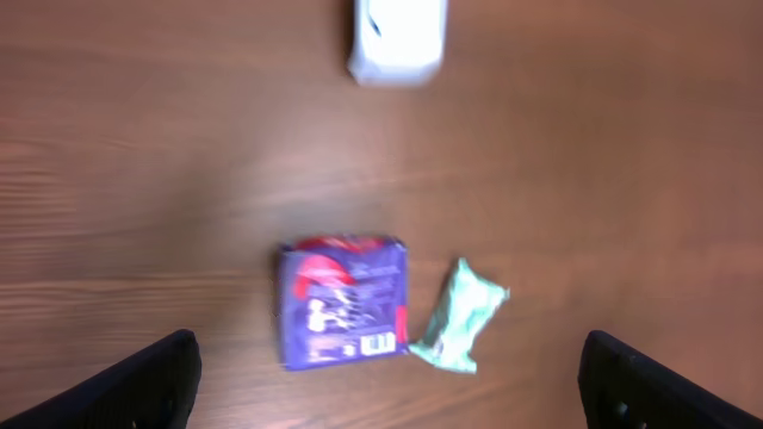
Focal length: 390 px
With the purple packet as the reference, is the pale green pouch to its left or right in the image?

Right

Please say whether the purple packet is too wide for gripper fingers that open to 7.3 cm. True or false?

True

